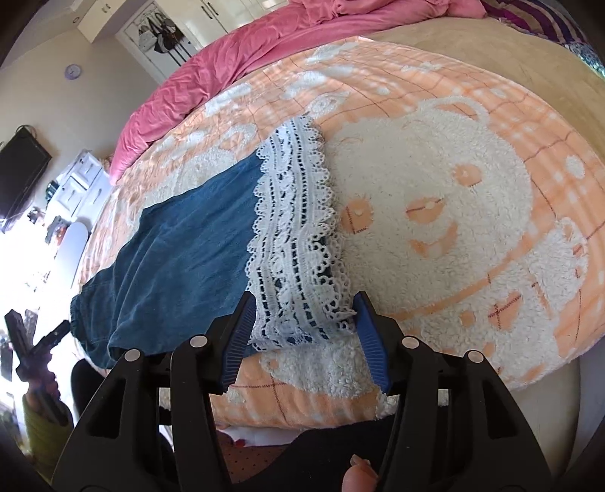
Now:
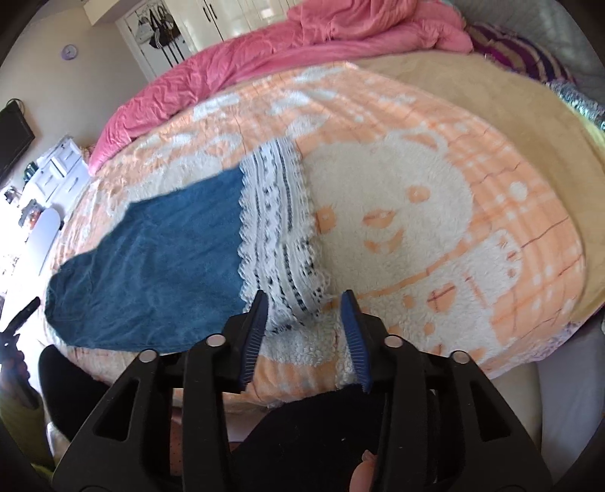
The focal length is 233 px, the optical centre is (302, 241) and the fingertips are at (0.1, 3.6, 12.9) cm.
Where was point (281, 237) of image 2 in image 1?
[292, 233]
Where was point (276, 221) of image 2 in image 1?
[290, 213]
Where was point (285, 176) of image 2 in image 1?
[300, 158]
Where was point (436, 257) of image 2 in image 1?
[498, 259]
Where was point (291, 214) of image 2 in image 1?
[306, 203]
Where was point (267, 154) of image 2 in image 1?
[284, 135]
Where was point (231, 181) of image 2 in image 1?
[248, 170]
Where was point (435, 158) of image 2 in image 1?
[479, 129]
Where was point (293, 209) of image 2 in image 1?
[309, 198]
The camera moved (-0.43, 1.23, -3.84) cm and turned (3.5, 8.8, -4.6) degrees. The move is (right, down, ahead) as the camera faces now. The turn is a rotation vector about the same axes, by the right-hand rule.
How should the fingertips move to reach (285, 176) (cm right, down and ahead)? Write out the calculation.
Match in image 1: (300, 158)
Lens distortion: too large to triangulate
Depth ≈ 21.4 cm
Right of the camera = (x − centre x) × depth / focal length = (285 − 302) × 21.4 / 233 = -1.6 cm
Down from the camera = (y − centre y) × depth / focal length = (176 − 241) × 21.4 / 233 = -6.0 cm
Offset = (right, down, depth) − fingertips = (-1.6, -6.0, 21.4) − (0.1, 3.6, 12.9) = (-1.7, -9.6, 8.5) cm
Between the fingers? no
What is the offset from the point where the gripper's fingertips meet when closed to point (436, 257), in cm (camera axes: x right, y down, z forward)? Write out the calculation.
Match in image 1: (498, 259)
Lens distortion: too large to triangulate
Depth ≈ 15.2 cm
Right of the camera ≈ 9.9 cm
Down from the camera ≈ 1.2 cm
Offset = (right, down, depth) − fingertips = (9.9, 1.2, 15.2) − (0.1, 3.6, 12.9) = (9.8, -2.4, 2.3) cm
Between the fingers? no
